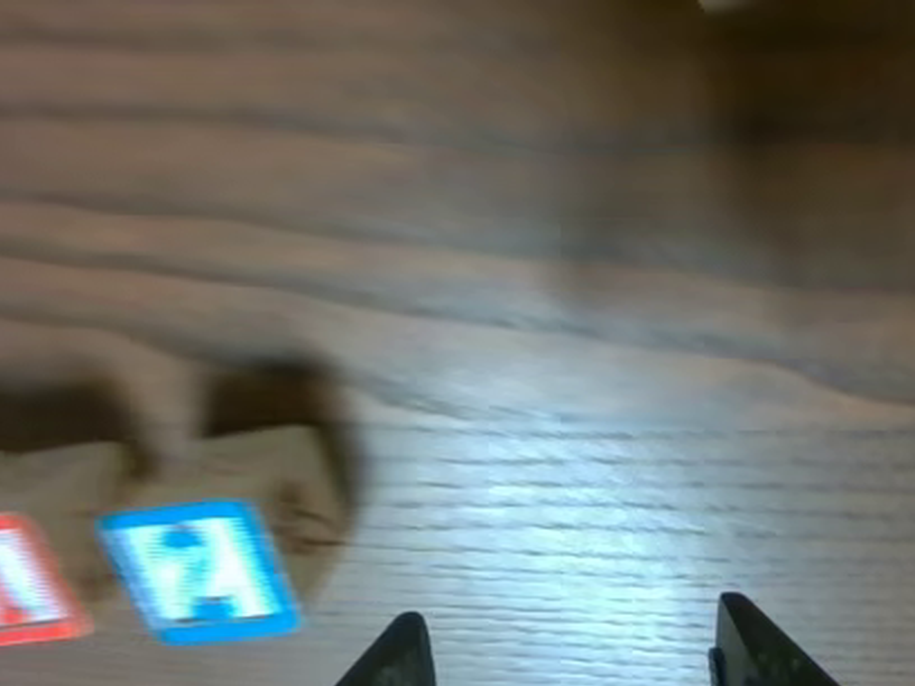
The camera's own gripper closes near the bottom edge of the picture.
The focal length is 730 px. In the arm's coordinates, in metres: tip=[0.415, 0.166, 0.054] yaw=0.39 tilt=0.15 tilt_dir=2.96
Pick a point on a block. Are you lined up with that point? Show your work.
Block: at (238, 503)
Where the gripper would land: (590, 474)
Offset right in the image: about -0.059 m
Offset up in the image: about 0.005 m (measured in the arm's xy plane; from this camera angle, the point appears below the landing spot)
Image right, in the arm's axes = (cos(yaw), sin(yaw)) = (cos(0.39), sin(0.39)) = (0.925, 0.380)
Image up, in the arm's axes = (-sin(yaw), cos(yaw)) = (-0.380, 0.925)
Move = offset right * image right + offset up * image up = -0.059 * (0.925, 0.380) + 0.005 * (-0.380, 0.925) = (-0.056, -0.018) m
Target = tip + move = (0.415, 0.166) + (-0.056, -0.018) = (0.359, 0.148) m
Distance to move = sqrt((-0.056)^2 + (-0.018)^2) = 0.059 m
Lined up (within 0.02 m)? 0.059 >= 0.02, so no
